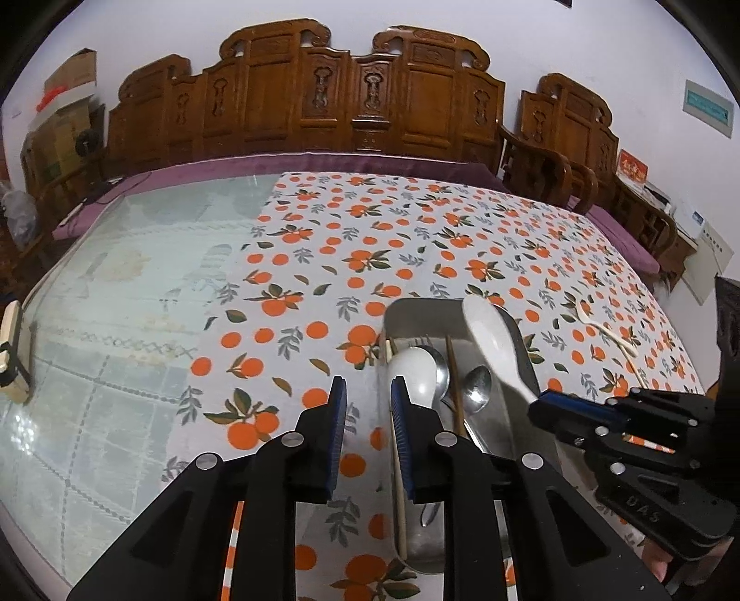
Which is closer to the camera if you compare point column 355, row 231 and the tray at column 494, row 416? tray at column 494, row 416
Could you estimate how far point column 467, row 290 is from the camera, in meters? 0.338
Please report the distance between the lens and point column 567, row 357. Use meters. 0.276
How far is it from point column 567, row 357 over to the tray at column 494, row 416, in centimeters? 14.0
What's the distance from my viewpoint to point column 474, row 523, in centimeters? 4.7
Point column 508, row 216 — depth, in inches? 20.3
